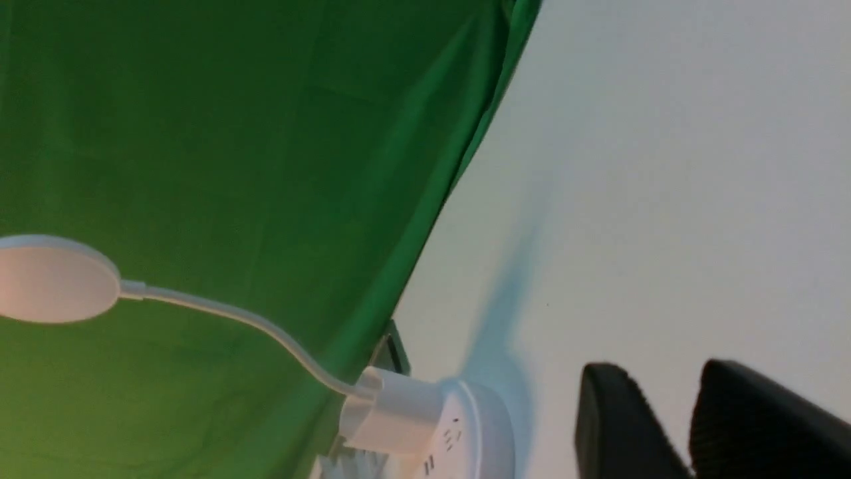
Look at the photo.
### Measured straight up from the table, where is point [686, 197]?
Its height is 0.0 inches.

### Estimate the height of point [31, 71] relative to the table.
Its height is 16.0 inches.

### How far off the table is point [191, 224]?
It's 9.4 inches up.

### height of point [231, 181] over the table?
It's 8.5 inches up.

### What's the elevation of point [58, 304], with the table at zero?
It's 11.7 inches up.

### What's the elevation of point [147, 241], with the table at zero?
Its height is 10.7 inches.

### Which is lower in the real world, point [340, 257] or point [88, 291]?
It's point [340, 257].

